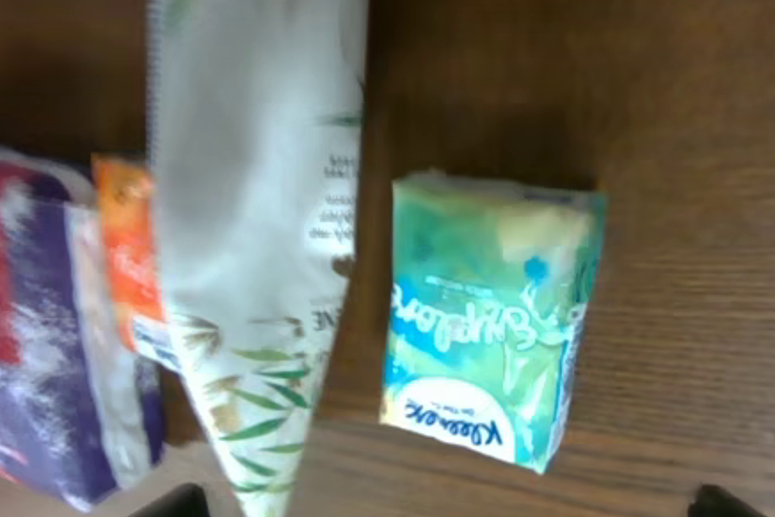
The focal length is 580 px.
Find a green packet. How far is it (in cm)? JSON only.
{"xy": [500, 238], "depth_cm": 14.6}
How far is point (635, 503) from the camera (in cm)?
18.4
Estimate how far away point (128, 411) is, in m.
0.238
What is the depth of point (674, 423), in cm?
17.1
